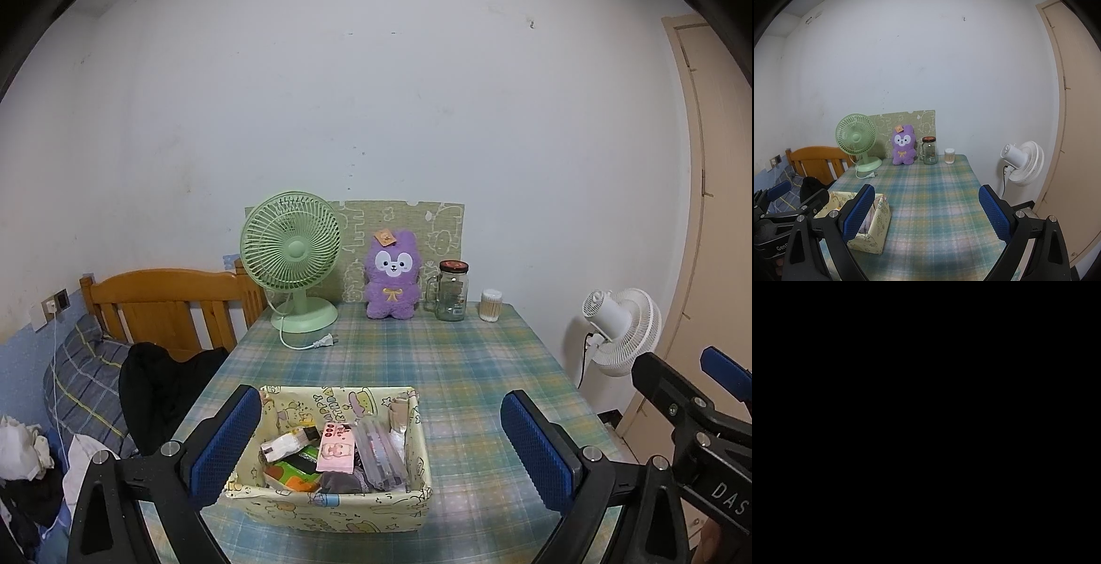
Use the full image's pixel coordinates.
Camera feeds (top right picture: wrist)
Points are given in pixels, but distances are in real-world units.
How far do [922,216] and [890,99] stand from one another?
626mm

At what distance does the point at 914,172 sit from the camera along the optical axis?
65.7cm

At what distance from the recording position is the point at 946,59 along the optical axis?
63.0 cm

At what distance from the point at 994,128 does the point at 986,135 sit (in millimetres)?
73

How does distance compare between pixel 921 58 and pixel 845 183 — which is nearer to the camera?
pixel 845 183

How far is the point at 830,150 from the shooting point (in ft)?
2.60

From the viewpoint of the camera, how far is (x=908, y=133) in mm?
734

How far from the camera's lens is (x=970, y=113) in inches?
29.22

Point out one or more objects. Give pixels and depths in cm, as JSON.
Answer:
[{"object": "box", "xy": [875, 227], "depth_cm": 25.2}]

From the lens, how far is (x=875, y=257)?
0.790ft

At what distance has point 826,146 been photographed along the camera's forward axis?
80.5 centimetres

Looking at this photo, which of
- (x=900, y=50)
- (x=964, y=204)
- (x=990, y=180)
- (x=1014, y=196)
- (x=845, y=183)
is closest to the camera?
(x=964, y=204)

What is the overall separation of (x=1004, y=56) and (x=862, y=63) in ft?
2.96

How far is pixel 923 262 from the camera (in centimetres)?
23.3

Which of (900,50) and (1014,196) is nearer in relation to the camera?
(900,50)

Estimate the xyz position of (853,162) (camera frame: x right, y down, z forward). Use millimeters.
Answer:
(-476, 93, 781)

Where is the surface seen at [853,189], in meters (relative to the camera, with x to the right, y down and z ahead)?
(-0.330, 0.186, 0.527)

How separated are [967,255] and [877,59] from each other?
0.97m
